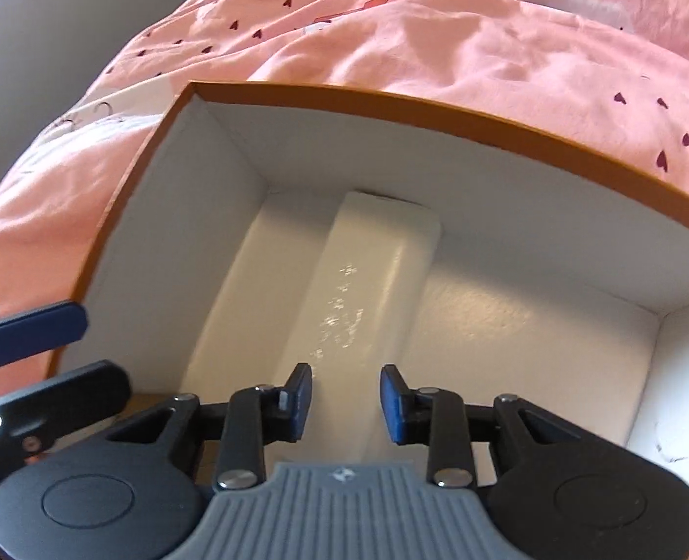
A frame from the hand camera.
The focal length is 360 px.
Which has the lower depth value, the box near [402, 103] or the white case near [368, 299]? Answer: the box
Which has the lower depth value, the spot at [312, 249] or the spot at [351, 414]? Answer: the spot at [351, 414]
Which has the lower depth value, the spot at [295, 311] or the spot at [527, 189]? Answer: the spot at [527, 189]
